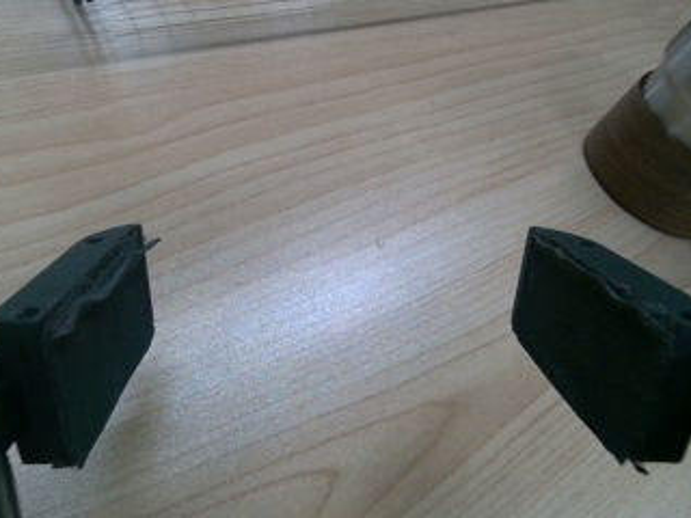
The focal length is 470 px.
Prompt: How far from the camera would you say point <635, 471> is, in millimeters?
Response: Estimated at 140 mm.

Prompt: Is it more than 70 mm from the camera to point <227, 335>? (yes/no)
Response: yes

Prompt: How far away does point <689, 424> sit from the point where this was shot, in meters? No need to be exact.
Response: It's 0.07 m away.

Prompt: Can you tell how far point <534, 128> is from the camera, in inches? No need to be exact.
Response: That's 9 in.

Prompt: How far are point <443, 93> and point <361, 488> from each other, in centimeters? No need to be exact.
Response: About 17 cm.

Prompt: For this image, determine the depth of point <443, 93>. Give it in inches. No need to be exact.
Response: I'd say 8 in.

